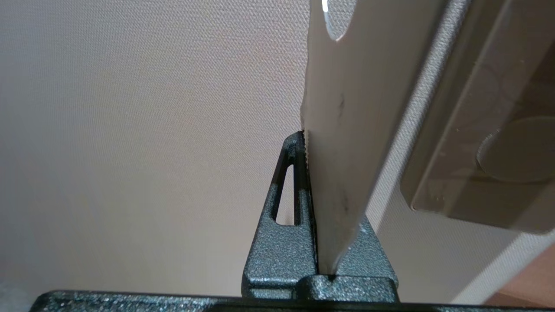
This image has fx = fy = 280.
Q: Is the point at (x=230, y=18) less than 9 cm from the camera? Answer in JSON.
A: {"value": false}
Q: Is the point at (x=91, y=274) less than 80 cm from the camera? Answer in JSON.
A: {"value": true}
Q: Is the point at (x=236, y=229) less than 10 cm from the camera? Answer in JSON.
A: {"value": false}
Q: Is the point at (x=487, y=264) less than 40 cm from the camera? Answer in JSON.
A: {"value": true}
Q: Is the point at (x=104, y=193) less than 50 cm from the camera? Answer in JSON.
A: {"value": true}
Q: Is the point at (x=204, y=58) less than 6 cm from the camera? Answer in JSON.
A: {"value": false}
